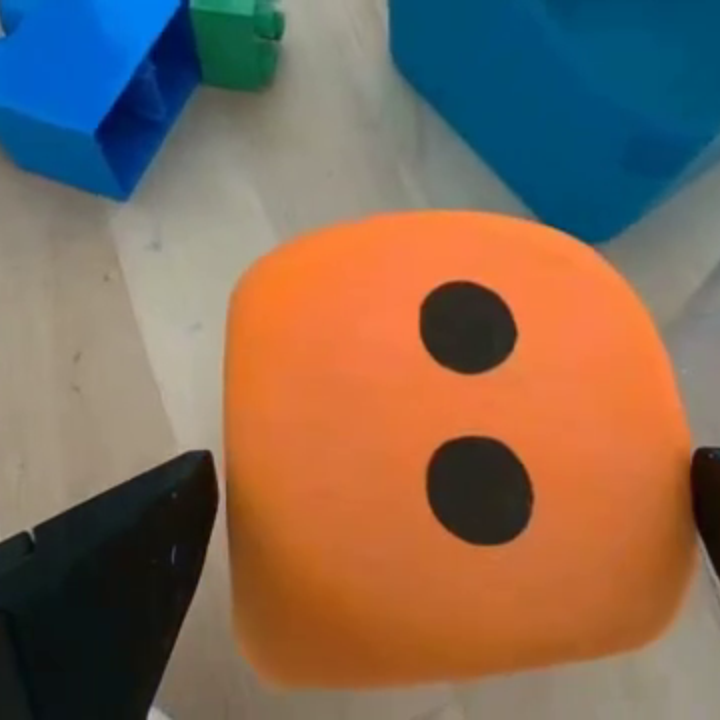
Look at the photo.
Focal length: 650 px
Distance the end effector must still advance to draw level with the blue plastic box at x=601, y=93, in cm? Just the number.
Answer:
7.2
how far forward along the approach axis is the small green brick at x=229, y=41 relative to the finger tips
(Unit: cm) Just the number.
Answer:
12.9
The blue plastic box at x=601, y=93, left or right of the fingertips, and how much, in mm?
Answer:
right by 40
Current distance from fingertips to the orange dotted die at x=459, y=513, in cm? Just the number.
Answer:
1.4
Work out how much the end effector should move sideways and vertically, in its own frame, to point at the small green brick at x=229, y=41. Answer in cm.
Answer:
left by 6.2 / up by 7.9
